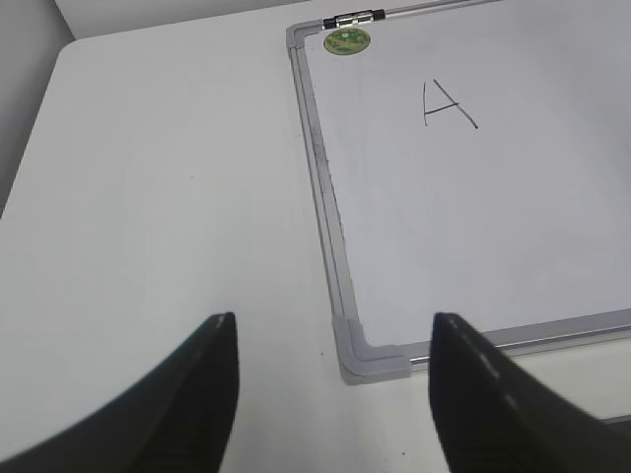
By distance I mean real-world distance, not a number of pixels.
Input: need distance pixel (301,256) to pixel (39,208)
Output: 268 millimeters.
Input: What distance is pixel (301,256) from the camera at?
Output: 405 millimeters.
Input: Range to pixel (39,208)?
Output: 474 millimeters.
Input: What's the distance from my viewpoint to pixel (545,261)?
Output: 374 millimeters.
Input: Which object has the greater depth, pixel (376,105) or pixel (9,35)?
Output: Pixel (9,35).
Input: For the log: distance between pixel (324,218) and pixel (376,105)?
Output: 154 millimeters.
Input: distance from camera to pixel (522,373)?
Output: 88 millimeters.
